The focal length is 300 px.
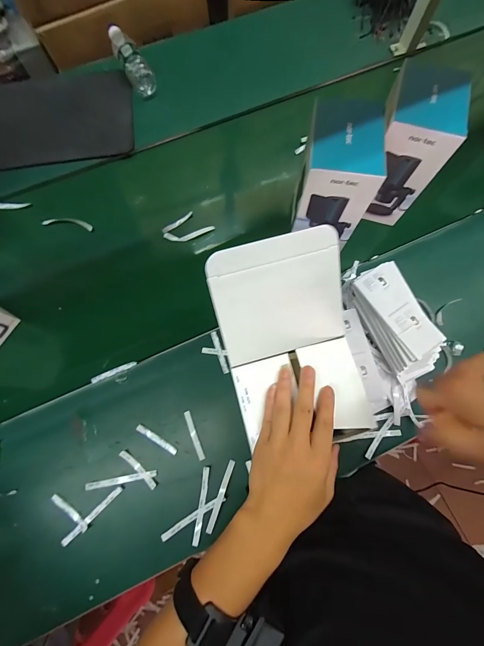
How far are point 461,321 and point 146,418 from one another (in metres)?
0.663

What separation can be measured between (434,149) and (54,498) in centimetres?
87.8

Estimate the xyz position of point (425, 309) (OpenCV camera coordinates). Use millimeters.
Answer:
(386, -29, 623)

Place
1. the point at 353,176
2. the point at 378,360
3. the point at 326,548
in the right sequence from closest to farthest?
1. the point at 326,548
2. the point at 353,176
3. the point at 378,360

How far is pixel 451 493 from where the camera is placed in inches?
47.77

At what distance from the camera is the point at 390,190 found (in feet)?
1.930

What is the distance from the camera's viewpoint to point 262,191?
1691mm

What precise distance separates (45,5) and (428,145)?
3.342ft

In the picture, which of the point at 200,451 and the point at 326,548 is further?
the point at 200,451

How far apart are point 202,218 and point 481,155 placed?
4.153ft

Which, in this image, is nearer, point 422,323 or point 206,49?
point 422,323

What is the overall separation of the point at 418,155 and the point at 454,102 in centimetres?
9.2

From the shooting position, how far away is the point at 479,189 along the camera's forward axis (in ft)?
2.693

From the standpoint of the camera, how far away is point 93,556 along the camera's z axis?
495mm

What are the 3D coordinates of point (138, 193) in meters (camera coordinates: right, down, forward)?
(-0.475, -0.594, 1.358)

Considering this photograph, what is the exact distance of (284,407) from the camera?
1.053ft

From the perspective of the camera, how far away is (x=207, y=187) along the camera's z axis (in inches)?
61.97

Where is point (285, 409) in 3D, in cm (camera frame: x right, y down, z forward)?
(4.7, 9.3, 32.0)

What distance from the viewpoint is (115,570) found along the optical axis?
493 millimetres

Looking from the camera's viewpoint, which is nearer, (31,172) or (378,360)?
(378,360)

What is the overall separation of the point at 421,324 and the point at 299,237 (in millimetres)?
373

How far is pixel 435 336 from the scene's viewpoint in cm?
54.8

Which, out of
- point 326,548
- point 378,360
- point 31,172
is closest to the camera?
point 326,548
